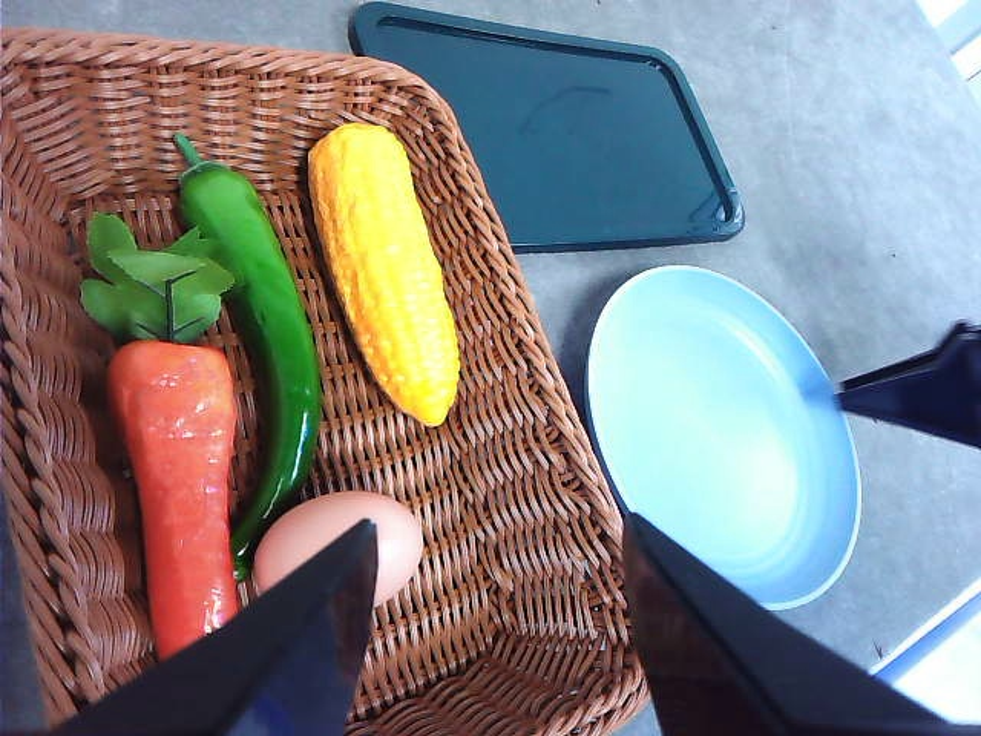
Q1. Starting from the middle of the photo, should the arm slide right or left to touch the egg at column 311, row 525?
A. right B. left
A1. B. left

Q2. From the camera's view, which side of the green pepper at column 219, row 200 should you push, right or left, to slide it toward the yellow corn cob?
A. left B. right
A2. A. left

